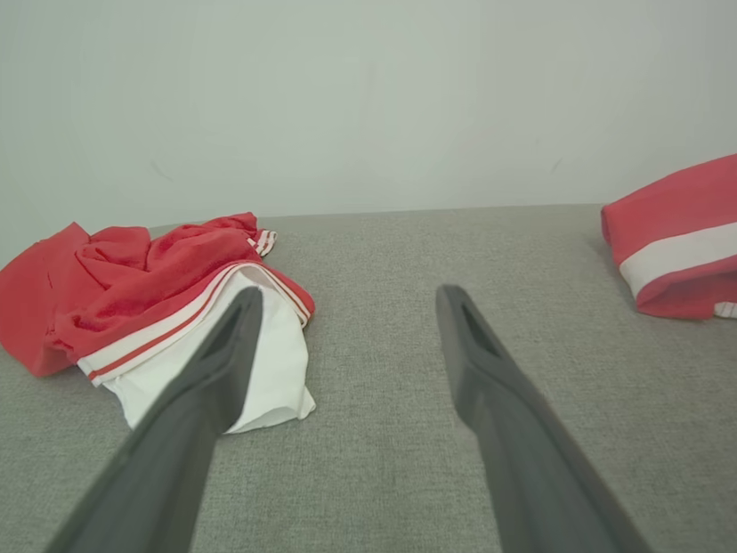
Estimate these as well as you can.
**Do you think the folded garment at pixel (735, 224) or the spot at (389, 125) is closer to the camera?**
the folded garment at pixel (735, 224)

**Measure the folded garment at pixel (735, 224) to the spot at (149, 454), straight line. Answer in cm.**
approximately 36.3 cm

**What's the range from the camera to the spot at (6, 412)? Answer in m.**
approximately 0.251 m

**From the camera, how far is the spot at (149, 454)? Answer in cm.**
approximately 6.3 cm

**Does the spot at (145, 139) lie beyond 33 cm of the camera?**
yes

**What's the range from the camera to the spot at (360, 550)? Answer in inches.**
approximately 7.1 in

